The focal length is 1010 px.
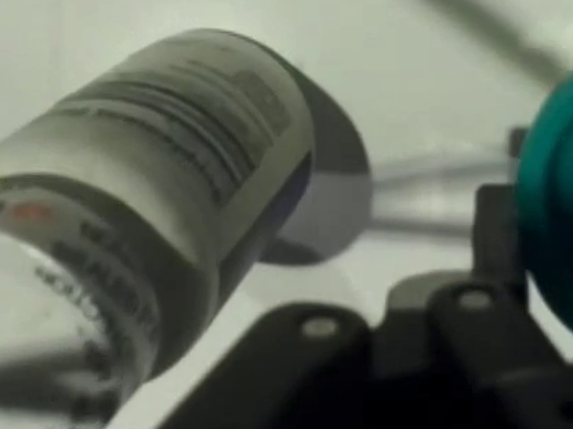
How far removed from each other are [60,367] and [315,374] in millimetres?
56

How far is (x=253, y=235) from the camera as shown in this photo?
0.623 ft

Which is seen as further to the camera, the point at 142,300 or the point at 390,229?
the point at 390,229

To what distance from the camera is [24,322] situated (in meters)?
0.154

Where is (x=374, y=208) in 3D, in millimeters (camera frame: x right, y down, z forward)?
(19, -1, 224)

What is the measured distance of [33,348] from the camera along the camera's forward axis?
0.155 metres

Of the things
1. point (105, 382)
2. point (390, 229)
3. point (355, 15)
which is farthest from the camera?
point (390, 229)

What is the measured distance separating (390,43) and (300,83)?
2.2 centimetres

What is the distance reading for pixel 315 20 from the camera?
208mm

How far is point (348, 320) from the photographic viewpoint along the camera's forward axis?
0.123 metres

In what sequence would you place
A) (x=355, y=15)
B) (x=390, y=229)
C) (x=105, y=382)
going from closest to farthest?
(x=105, y=382) → (x=355, y=15) → (x=390, y=229)

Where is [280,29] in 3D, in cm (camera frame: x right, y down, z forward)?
(-0.1, -3.9, 21.2)

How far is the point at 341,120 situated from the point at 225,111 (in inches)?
1.38

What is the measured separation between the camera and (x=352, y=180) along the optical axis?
0.223 m

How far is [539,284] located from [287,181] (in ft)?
0.222

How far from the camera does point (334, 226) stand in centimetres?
23.0

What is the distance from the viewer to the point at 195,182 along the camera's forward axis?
0.565 feet

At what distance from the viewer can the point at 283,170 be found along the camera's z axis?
0.656 ft

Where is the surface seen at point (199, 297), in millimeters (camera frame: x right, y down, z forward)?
(-13, 13, 172)

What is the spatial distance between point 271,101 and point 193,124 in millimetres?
25

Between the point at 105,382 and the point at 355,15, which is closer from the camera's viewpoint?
the point at 105,382

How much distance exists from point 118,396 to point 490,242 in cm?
6.0
